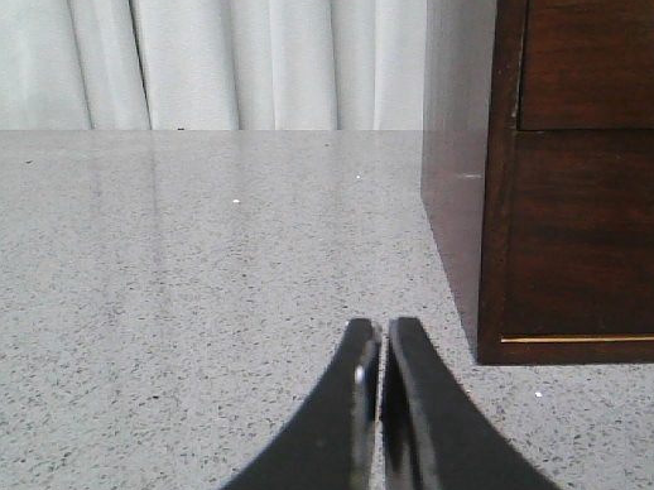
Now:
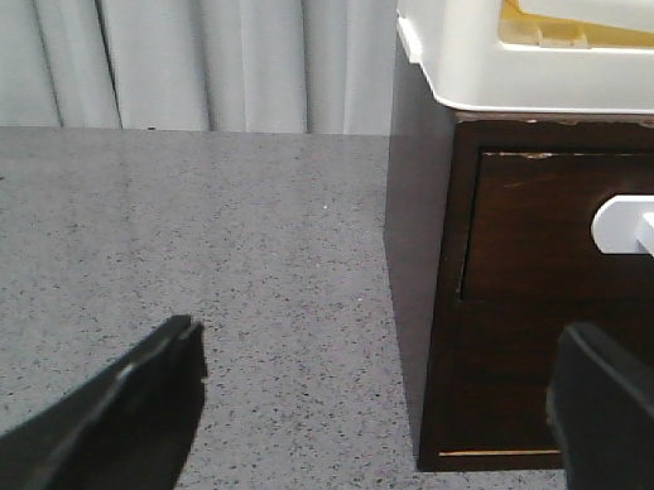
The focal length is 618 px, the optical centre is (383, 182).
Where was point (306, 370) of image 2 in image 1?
[344, 289]
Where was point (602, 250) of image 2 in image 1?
out of view
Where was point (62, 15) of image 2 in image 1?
[96, 15]
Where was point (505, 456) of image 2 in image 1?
[577, 343]
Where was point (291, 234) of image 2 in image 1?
[323, 195]
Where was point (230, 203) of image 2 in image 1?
[259, 176]
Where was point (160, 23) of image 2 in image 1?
[191, 19]
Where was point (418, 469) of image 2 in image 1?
[478, 362]
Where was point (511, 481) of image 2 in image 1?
[589, 374]
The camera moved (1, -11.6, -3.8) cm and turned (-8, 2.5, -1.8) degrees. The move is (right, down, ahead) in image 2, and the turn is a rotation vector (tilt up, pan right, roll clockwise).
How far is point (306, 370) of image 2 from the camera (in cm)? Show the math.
Match in image 1: (344, 289)
Lens distortion: small
Corrected for the turn = (344, 289) rotated by (8, -2.5, 1.8) degrees = (316, 200)
Parallax in y = 200 - 370 = -170 px
Pixels from centre = 200 - 182 = 18 px
Depth = (focal length × move down - pixels from centre × move ahead) / parallax = (618 × (-11.6) - 18 × (-3.8)) / (-170) = (-7168.8 - (-68.4)) / (-170) = -7100.4 / (-170) = 41.8 cm
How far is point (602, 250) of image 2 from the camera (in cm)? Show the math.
Match in image 1: out of view, so can't triangulate
Depth by eye ≈ 29.0 cm
